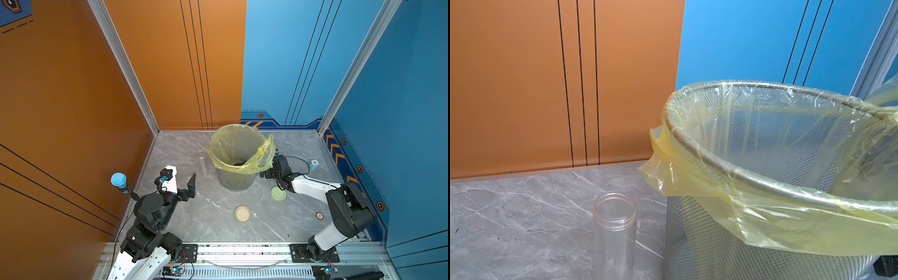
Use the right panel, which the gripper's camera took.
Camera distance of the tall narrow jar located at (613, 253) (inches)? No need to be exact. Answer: 12 in
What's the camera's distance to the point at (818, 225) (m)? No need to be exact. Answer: 0.21 m
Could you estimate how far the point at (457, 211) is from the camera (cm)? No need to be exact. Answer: 47 cm
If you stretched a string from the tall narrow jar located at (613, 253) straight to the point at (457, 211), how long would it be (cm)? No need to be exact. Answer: 41 cm
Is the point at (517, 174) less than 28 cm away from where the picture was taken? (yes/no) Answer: no
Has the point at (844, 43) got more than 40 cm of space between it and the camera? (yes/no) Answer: yes
